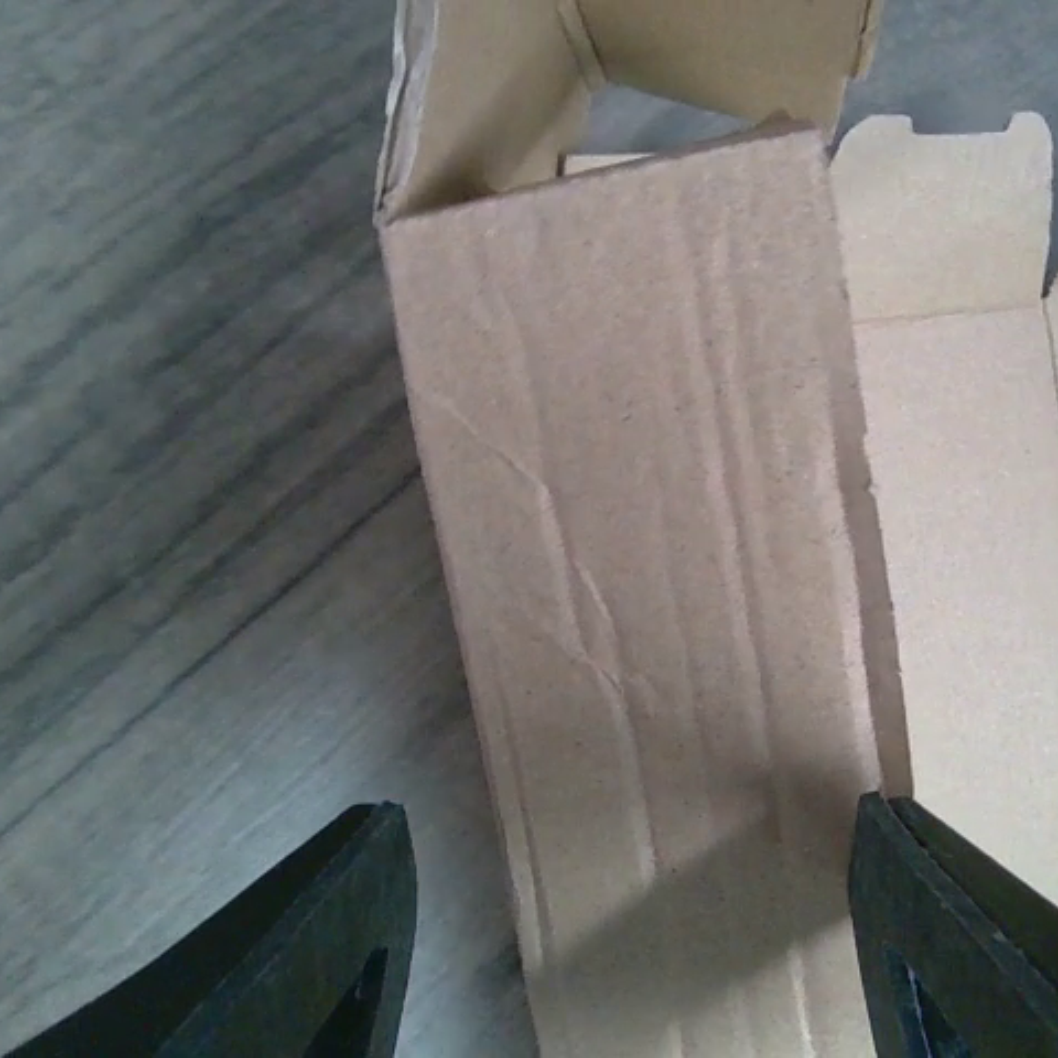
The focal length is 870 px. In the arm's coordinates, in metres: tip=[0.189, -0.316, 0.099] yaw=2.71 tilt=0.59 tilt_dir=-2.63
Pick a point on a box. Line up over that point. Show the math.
Box: pixel (787, 483)
Where the gripper would land: (621, 840)
Error right in the image ≈ 0.015 m
Error up in the image ≈ 0.040 m
Image right, in the arm's axes = (cos(yaw), sin(yaw)) = (cos(2.71), sin(2.71)) = (-0.908, 0.418)
Image up, in the arm's axes = (-sin(yaw), cos(yaw)) = (-0.418, -0.908)
Move = error right * image right + error up * image up = 0.015 * (-0.908, 0.418) + 0.040 * (-0.418, -0.908) = (-0.030, -0.030) m
Target = tip + move = (0.189, -0.316) + (-0.030, -0.030) = (0.159, -0.346) m
Length of the move = sqrt((-0.030)^2 + (-0.030)^2) = 0.042 m
Lined up to begin with (within 0.02 m)? 0.042 >= 0.02, so no
